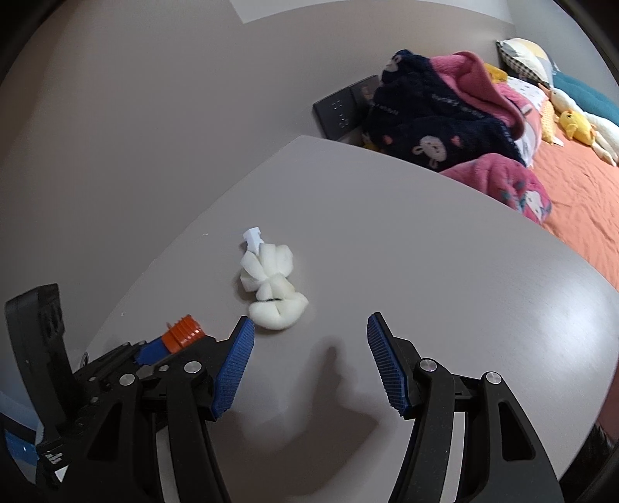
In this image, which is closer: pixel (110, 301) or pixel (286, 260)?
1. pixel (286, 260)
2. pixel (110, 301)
1
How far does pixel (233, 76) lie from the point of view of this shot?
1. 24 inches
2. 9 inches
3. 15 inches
2
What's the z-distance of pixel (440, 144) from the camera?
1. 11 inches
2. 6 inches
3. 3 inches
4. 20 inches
1
